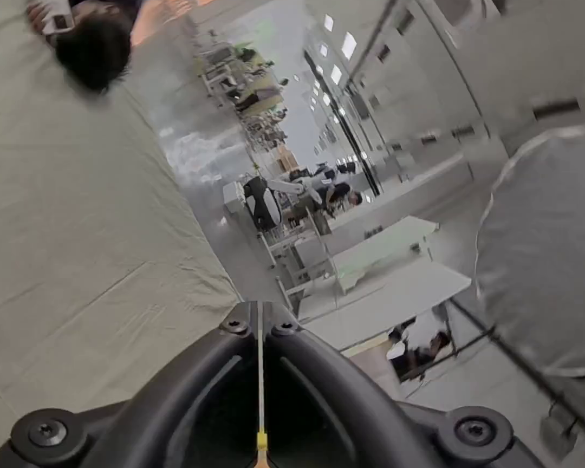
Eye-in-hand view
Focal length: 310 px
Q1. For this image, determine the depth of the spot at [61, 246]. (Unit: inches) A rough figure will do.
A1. 15 in

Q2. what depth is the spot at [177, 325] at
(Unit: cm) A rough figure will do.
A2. 66 cm

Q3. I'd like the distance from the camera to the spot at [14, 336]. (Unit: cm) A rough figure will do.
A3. 24 cm

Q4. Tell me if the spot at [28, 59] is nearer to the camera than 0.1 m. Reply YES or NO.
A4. NO

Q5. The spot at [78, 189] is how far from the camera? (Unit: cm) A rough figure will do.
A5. 45 cm

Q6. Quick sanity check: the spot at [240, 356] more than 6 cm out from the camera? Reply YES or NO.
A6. YES

